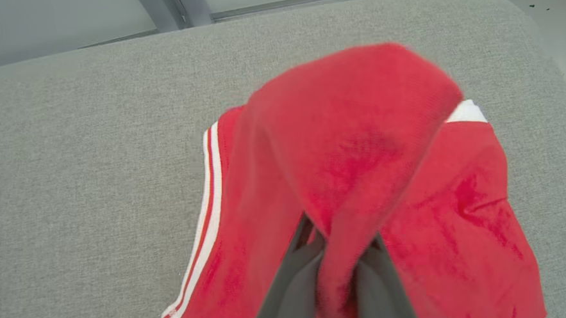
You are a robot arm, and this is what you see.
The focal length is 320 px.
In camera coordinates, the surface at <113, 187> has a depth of 10.7 inches.
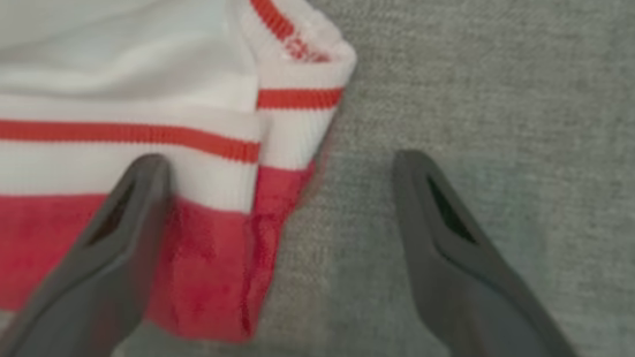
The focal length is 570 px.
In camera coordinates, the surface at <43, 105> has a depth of 4.0 inches.
